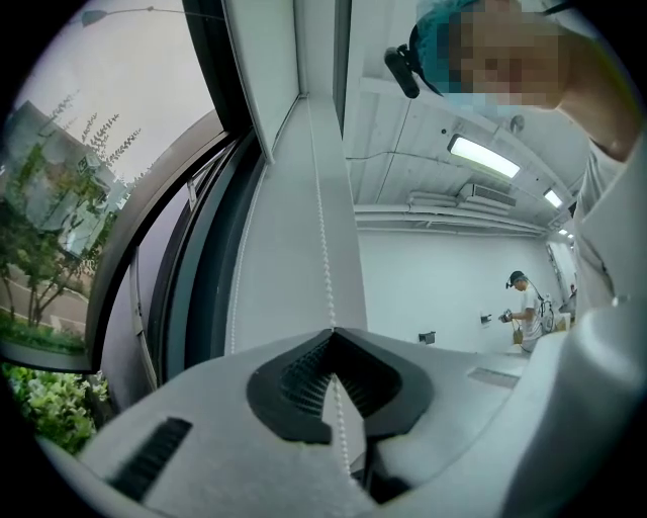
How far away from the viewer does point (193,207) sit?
Depth: 22.3 centimeters.

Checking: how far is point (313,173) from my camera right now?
The camera is 35.5 centimeters from point (313,173).

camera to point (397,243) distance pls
Depth: 200.2 centimeters.

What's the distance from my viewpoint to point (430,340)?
Maybe 142.5 centimeters.

